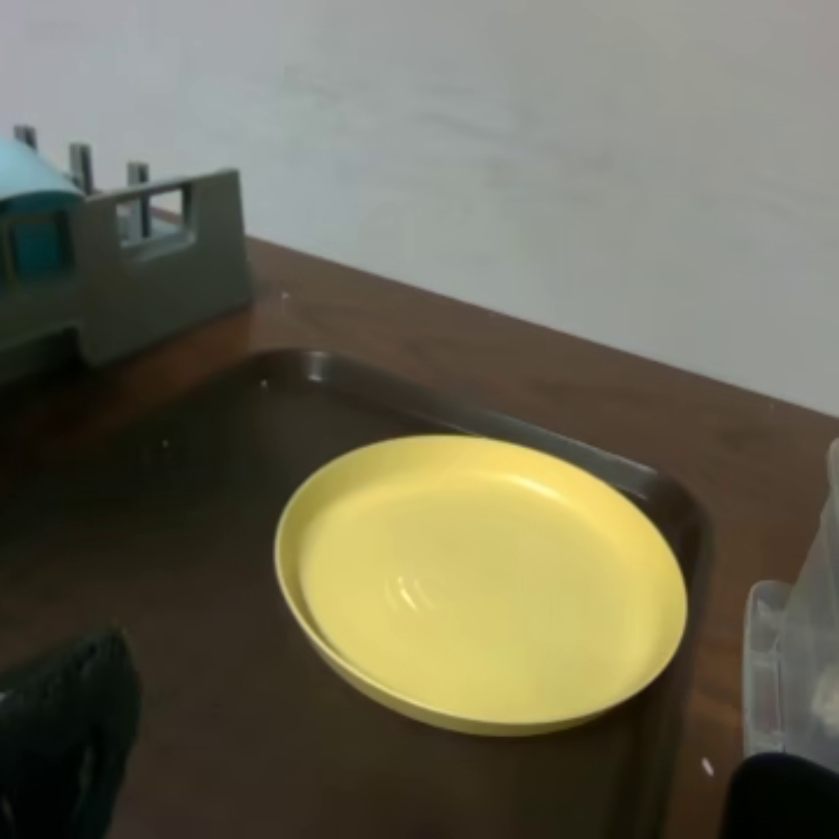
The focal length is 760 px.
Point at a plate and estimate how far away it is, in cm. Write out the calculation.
Location: (478, 572)
Endpoints: (278, 536), (678, 636)
Size in the image = sqrt((678 - 278)**2 + (636 - 536)**2) = 412 px
Actual size ~ 18.0 cm
Depth = focal length * actual size / size in the image = 760 * 18.0 / 412 = 33.2 cm
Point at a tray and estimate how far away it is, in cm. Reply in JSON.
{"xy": [127, 539], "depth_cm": 33.6}
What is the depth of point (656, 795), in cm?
27.2
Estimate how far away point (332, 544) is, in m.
0.35
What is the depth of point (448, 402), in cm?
47.0
